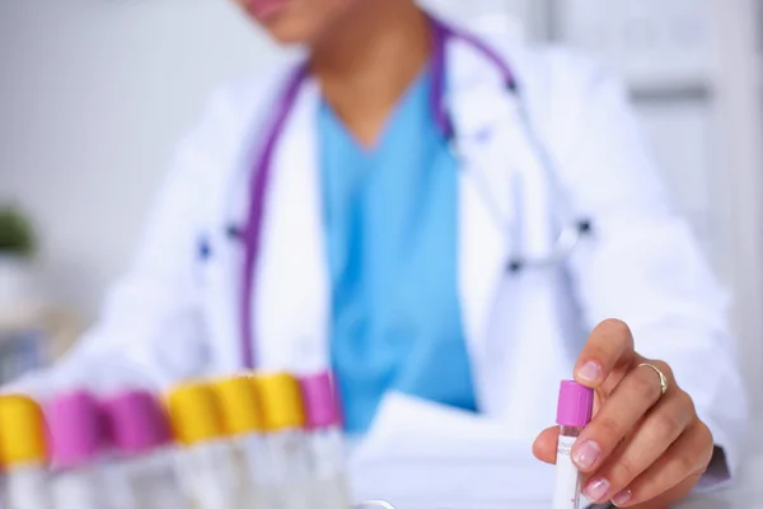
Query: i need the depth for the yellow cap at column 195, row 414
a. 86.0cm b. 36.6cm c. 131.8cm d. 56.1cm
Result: b
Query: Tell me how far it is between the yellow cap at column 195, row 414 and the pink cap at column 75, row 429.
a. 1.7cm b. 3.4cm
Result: b
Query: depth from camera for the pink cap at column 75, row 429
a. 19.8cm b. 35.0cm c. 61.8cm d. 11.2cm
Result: b
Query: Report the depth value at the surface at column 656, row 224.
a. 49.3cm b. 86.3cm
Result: a
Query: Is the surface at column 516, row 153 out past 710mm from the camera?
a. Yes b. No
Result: b
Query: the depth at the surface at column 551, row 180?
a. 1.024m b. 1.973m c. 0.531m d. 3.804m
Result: c
